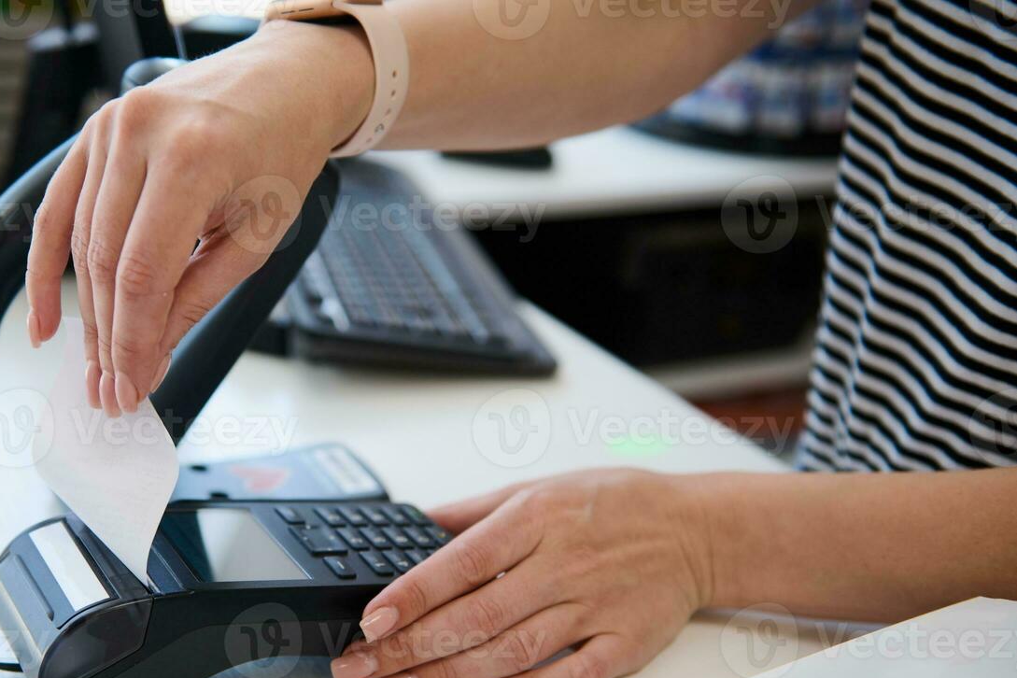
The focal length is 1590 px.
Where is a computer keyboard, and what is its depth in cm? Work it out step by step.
Position in the image: (405, 289)
Edge pixels: (319, 243), (554, 369)
Size in the image = sqrt((554 - 319)^2 + (369 - 243)^2) = 267 px
Actual size ≈ 15.0 cm
Distance = focal length * actual size / size in the image = 1590 * 15.0 / 267 = 89.3 cm
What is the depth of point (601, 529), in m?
0.643
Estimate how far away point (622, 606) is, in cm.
63.2
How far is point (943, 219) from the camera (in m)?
0.746
